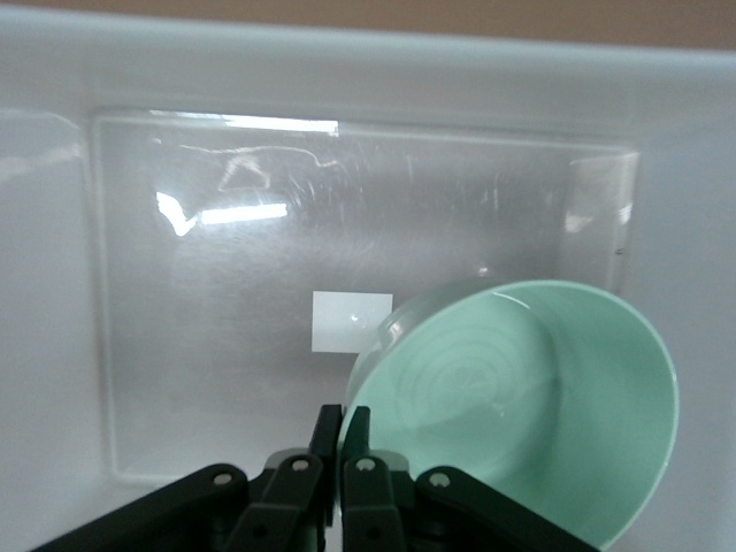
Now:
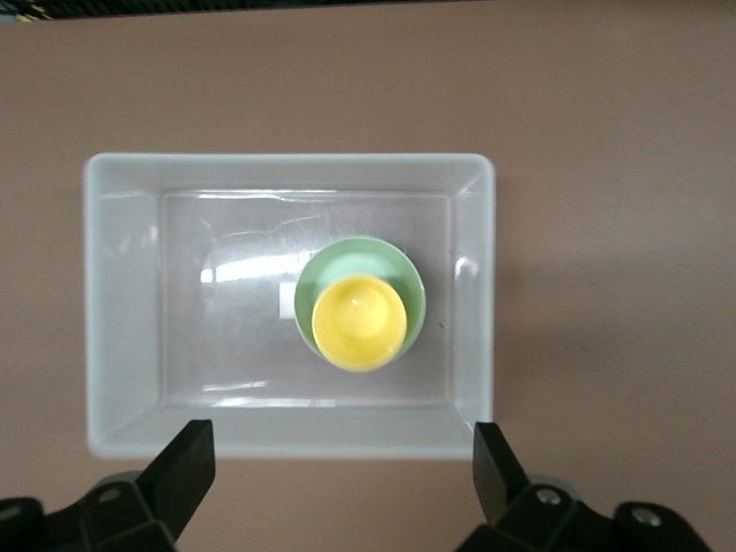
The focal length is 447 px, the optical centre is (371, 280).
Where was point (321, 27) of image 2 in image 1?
out of view
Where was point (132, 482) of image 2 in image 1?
on the gripper
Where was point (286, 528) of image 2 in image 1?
out of view
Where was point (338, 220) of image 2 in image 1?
[425, 183]
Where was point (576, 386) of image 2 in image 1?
out of view
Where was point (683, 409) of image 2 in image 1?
out of view
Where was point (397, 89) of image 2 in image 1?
out of view
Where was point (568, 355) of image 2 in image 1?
out of view
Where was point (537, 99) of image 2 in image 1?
out of view
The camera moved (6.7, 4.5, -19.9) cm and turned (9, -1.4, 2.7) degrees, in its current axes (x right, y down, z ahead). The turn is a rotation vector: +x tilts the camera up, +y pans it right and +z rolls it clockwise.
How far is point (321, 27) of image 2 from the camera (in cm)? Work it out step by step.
Match in image 1: out of view, so can't triangulate
Depth by eye ≈ 44.3 cm
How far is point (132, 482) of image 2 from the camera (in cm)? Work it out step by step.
Match in image 1: it moves with the camera, so can't triangulate
Depth by eye ≈ 11.3 cm
